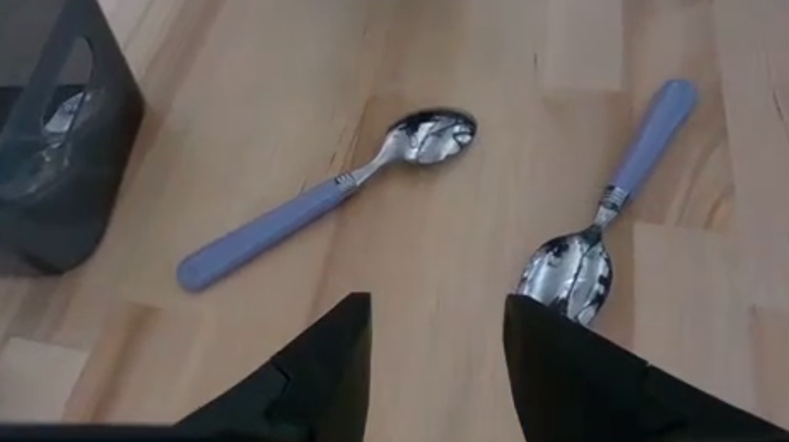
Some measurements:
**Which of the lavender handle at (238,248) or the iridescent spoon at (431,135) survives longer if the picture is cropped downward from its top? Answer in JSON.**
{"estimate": "the lavender handle"}

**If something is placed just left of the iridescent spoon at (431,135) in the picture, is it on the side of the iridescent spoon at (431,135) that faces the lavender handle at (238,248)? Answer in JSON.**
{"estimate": "yes"}

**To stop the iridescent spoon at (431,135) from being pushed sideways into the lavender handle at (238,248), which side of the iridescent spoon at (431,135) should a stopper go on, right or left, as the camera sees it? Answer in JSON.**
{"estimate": "left"}

